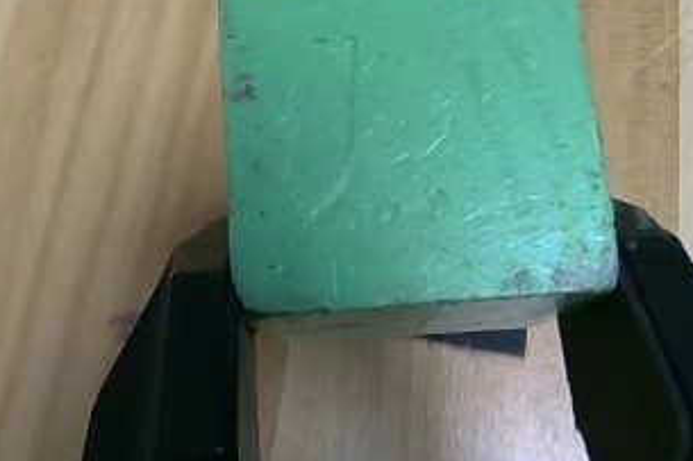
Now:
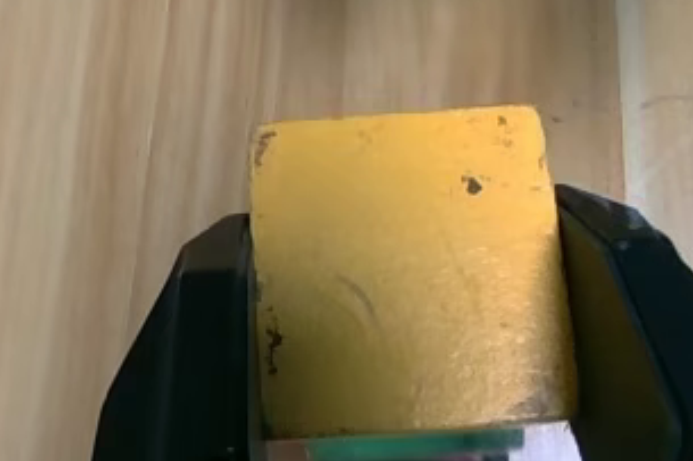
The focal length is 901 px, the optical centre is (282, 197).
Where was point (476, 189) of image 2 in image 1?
moved
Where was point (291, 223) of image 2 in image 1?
moved
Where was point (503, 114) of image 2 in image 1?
moved
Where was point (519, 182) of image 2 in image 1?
moved
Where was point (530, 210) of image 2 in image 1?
moved
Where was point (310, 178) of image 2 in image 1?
moved
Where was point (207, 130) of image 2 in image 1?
out of view
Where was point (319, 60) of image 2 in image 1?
out of view
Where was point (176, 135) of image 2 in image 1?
out of view
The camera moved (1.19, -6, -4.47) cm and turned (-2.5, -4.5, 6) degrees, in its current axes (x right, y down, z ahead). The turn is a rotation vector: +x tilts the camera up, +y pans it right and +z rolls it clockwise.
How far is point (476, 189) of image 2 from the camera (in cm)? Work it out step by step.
Same point in image 1: it moved, so can't triangulate
Depth by eye ≈ 11.7 cm
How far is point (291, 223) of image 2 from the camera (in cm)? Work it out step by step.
Same point in image 1: it moved, so can't triangulate
Depth by eye ≈ 11.9 cm
